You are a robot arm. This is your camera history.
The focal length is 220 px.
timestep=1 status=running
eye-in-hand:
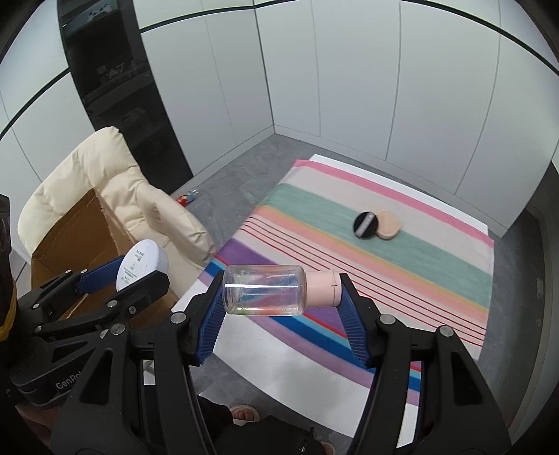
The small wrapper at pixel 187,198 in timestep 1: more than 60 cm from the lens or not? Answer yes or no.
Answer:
yes
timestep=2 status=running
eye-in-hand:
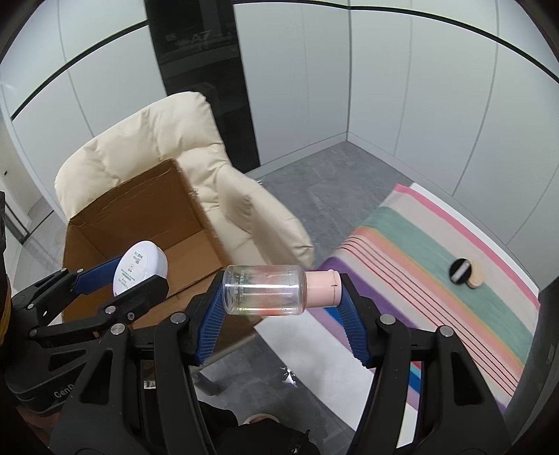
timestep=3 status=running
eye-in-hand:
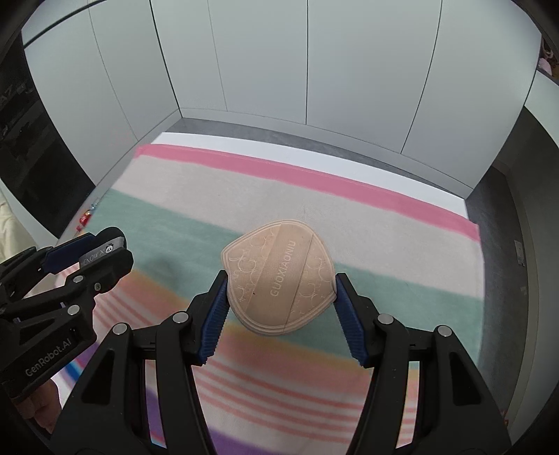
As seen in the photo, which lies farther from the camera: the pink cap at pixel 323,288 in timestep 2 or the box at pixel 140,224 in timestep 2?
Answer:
box
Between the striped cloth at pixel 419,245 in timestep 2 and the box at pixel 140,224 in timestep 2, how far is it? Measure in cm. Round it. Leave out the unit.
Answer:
61
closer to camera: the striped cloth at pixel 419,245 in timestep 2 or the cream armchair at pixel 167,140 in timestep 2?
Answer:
striped cloth
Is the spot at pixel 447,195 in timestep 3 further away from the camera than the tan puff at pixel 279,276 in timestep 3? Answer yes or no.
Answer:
yes
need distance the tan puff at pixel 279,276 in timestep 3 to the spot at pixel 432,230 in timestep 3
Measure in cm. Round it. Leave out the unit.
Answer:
21
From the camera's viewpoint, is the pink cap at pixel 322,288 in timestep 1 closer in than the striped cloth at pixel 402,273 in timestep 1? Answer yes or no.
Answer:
yes
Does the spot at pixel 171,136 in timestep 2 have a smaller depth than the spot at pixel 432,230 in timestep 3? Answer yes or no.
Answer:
no
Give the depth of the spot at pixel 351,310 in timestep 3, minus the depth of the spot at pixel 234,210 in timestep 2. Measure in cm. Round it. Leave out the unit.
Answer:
-40
